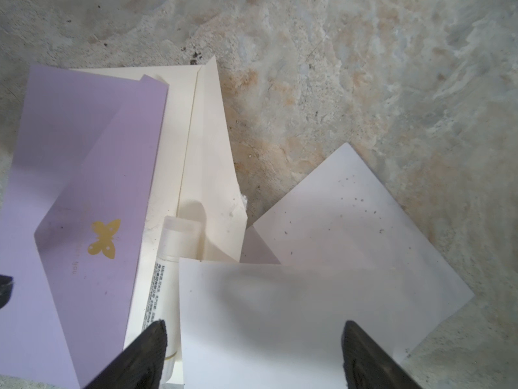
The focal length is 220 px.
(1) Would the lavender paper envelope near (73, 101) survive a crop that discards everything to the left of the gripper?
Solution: no
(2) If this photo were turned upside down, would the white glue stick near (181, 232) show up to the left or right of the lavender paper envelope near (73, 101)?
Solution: left
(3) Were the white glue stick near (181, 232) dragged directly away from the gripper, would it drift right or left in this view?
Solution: left
